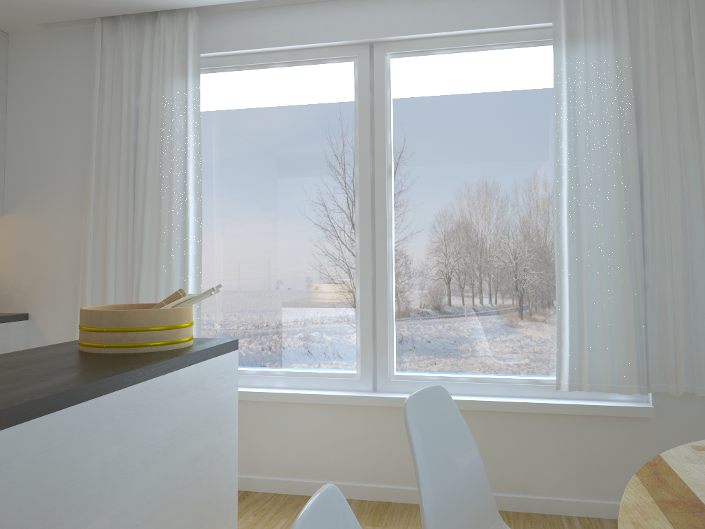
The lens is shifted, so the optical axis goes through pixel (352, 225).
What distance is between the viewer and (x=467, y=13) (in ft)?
10.6

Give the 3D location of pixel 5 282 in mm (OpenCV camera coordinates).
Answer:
(-2138, 345, 3752)

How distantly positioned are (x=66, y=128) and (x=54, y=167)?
9.7 inches

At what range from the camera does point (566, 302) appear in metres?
2.97

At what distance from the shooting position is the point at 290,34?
11.3ft

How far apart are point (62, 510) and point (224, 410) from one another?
2.79 ft

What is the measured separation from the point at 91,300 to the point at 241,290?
2.88ft

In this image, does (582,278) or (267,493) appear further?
(267,493)

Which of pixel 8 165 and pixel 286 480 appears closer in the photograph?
pixel 286 480

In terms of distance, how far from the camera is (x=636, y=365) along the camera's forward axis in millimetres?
2810

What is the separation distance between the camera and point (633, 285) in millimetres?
2861

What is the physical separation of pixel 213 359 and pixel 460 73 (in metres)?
2.07

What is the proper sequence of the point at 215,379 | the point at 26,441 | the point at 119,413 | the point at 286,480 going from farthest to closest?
the point at 286,480 > the point at 215,379 > the point at 119,413 > the point at 26,441

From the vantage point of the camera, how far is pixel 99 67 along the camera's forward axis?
362 centimetres

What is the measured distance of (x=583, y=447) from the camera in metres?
2.98

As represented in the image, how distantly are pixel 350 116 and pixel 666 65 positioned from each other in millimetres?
1615

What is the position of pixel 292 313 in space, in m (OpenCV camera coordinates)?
(-0.34, 0.49, 3.44)

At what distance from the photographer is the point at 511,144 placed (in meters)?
3.24

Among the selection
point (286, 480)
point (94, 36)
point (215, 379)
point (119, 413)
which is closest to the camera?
point (119, 413)

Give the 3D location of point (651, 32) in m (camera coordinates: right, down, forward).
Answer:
(1.46, -0.94, 2.97)

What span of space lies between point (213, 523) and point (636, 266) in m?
2.15

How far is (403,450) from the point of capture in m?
3.17
